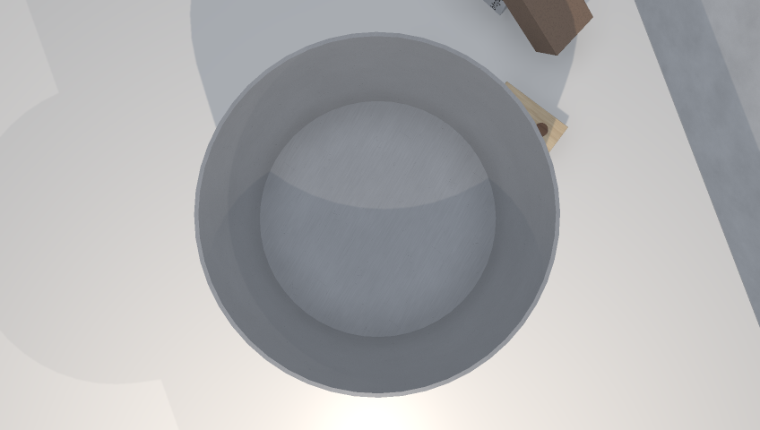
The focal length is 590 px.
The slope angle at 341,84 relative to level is 86 deg.
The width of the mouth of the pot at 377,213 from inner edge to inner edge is 23.7 centimetres.
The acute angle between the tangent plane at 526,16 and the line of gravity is 0 deg.
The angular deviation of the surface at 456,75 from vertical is 1 deg.
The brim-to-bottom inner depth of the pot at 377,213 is 15.8 centimetres.
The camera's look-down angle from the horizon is 88 deg.
